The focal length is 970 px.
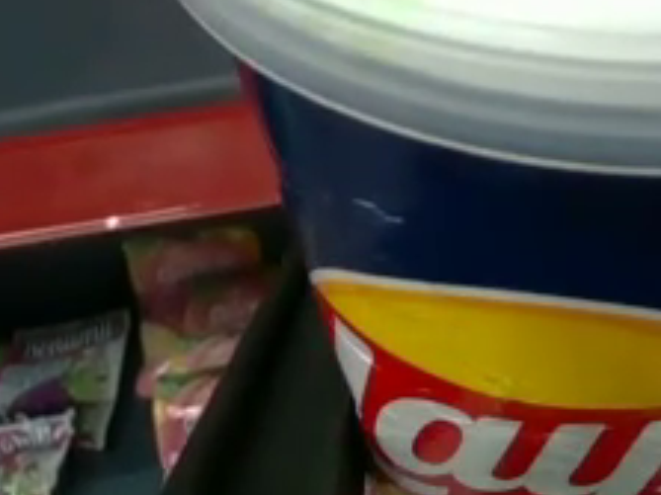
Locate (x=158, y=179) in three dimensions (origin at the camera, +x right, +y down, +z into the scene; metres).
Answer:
(-0.060, -0.024, 0.364)

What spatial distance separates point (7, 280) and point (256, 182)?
548 millimetres

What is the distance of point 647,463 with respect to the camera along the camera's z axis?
7.5 centimetres

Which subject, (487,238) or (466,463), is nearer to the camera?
(487,238)

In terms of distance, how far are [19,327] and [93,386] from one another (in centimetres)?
11.9

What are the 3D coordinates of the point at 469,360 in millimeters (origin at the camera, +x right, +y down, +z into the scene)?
(10, 8, 68)

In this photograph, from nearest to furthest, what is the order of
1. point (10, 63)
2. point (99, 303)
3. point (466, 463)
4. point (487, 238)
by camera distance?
point (487, 238)
point (466, 463)
point (10, 63)
point (99, 303)

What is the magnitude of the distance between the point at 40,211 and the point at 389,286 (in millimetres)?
325

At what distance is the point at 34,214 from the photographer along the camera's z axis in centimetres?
37.3

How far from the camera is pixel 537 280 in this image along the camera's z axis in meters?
0.059

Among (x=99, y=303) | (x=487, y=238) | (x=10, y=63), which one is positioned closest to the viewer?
(x=487, y=238)

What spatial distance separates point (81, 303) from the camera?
0.870 meters

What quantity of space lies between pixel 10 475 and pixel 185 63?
0.460 metres

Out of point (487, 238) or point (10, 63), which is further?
point (10, 63)

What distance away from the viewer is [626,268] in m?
0.057

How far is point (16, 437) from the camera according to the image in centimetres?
74.6

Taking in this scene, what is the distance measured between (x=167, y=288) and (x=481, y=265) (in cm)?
77.7

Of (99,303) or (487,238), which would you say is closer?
(487,238)

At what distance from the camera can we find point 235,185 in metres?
0.363

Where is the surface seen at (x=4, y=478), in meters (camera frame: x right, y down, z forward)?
(-0.229, 0.167, 0.726)

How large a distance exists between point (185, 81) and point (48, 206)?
69 mm

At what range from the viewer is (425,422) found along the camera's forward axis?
0.077 m

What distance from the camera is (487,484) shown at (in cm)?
8.1
